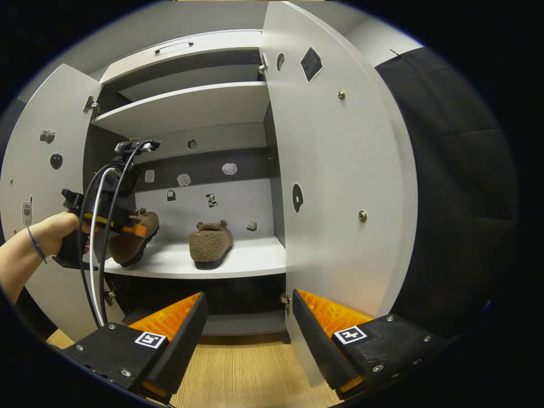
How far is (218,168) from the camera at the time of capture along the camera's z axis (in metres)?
0.59

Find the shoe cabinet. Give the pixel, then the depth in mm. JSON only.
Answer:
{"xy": [188, 108], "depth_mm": 403}

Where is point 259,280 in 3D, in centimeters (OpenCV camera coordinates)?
(-3.8, 32.5, 62.5)

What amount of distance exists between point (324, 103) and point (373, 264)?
14.8 centimetres

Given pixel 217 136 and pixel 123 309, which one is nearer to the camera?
pixel 123 309

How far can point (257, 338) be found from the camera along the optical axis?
1.422 ft

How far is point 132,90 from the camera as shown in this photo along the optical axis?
0.37m

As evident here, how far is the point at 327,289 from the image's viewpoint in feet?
0.53

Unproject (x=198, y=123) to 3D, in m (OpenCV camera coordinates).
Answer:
(-0.243, -0.320, 0.532)

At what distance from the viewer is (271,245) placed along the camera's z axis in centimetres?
51.1

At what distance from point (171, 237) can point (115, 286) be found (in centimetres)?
30.6

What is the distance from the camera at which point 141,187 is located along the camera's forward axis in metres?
0.54

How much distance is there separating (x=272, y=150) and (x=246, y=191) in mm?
198

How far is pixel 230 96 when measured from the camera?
0.38 metres

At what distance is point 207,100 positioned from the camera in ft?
1.26

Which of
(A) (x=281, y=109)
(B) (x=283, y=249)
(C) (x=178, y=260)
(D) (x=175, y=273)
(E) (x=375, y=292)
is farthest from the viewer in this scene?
(B) (x=283, y=249)

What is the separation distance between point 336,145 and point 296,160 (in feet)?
0.35

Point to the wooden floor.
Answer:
[245,374]

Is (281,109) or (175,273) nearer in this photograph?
(281,109)
